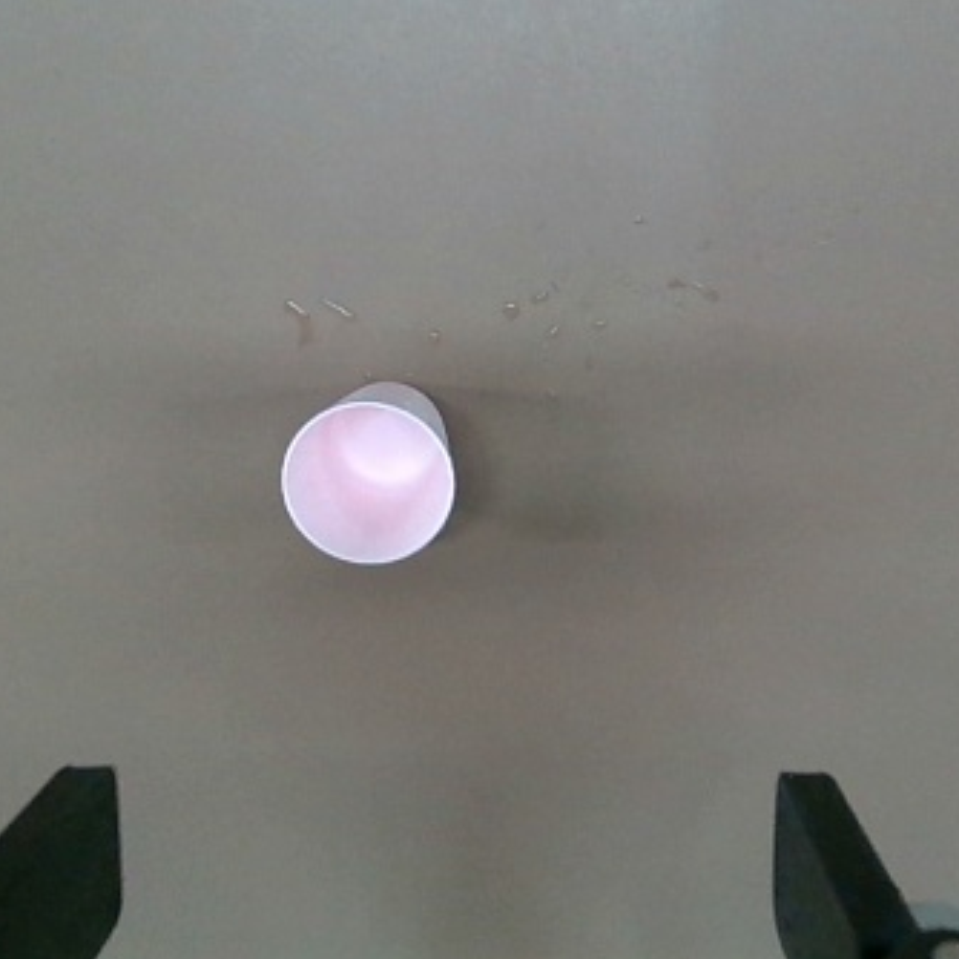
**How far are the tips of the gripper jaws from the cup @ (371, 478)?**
About 0.408 m straight-line.

